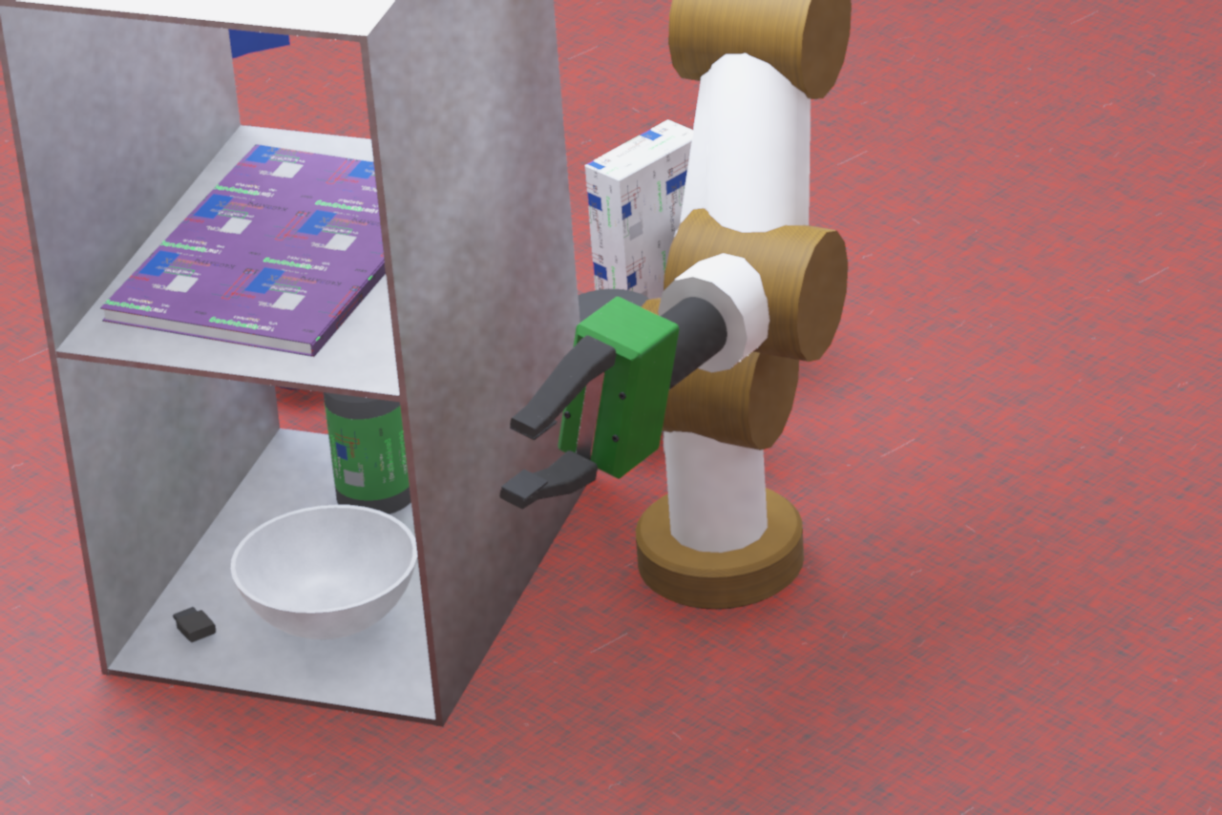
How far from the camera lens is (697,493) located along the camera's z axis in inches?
114.90

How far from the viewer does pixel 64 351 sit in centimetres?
277.8

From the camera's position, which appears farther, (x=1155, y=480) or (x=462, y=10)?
(x=1155, y=480)

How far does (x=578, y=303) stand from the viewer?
9.898 feet

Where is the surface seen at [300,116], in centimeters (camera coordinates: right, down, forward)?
(-27.2, -25.5, 360.7)

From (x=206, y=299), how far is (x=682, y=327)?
32.8 cm

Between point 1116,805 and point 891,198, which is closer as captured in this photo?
point 1116,805

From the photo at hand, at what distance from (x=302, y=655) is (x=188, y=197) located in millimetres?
337

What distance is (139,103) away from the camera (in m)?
2.859

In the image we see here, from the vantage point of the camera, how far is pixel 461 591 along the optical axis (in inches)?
112.23

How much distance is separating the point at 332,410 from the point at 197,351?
0.271 metres

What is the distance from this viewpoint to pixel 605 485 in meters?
3.088

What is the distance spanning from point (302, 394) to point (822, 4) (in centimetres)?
60.9

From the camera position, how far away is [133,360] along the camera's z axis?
108.77 inches

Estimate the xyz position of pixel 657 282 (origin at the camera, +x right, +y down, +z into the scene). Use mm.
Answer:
(36, -98, 3200)

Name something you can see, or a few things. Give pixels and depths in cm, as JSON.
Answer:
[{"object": "bowl", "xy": [325, 570], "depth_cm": 299.1}, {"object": "plug", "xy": [194, 624], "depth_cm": 294.6}]

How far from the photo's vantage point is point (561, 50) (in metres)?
3.679

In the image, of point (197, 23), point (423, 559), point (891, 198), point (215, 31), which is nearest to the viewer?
point (197, 23)
